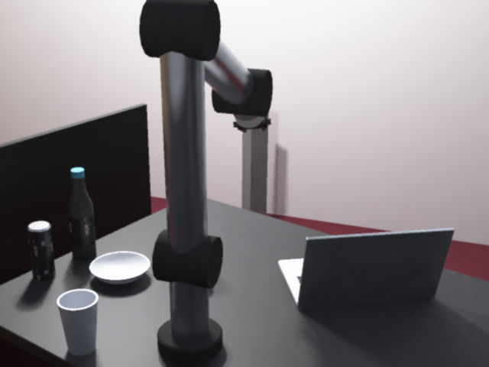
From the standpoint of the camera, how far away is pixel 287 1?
360.9cm

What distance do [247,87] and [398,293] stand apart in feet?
1.870

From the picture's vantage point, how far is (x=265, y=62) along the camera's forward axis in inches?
148.09

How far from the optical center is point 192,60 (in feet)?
3.780

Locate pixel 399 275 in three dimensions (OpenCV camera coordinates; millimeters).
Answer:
(336, 200, 1516)

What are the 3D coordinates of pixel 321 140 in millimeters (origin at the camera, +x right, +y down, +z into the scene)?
(419, -236, 3810)

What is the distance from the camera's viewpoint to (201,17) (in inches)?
43.49

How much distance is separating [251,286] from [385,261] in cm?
32.5

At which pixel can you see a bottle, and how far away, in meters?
[81, 219], 1.695 meters

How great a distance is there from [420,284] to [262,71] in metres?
0.585

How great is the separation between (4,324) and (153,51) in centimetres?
69.9

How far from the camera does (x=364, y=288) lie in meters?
1.523

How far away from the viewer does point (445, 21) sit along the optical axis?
3.393 metres

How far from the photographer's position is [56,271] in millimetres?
1687

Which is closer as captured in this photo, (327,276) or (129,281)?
(327,276)

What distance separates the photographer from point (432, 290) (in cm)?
156.1

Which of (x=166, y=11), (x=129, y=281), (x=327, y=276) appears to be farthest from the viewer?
(x=129, y=281)

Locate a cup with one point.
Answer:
(79, 320)

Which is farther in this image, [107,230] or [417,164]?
[417,164]
